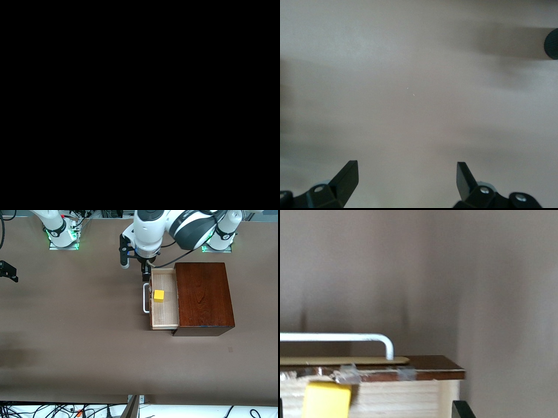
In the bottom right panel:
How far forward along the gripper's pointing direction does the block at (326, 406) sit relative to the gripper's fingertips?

6 inches

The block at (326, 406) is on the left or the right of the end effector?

left

